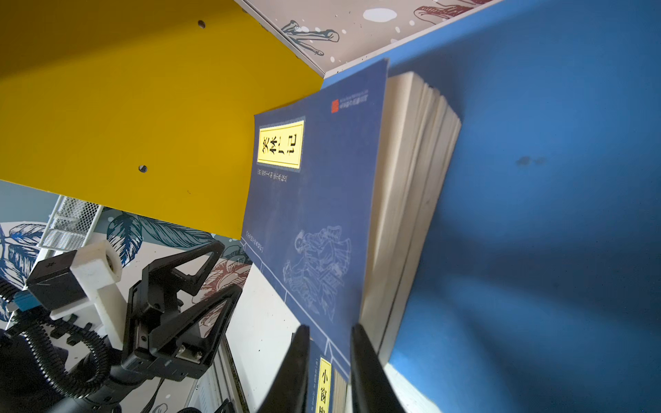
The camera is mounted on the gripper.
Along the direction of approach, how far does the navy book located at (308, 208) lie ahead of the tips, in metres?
~0.064 metres
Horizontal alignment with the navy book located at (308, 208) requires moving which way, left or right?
left
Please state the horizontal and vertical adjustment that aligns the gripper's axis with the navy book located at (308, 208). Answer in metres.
left 0.011 metres; up 0.021 metres
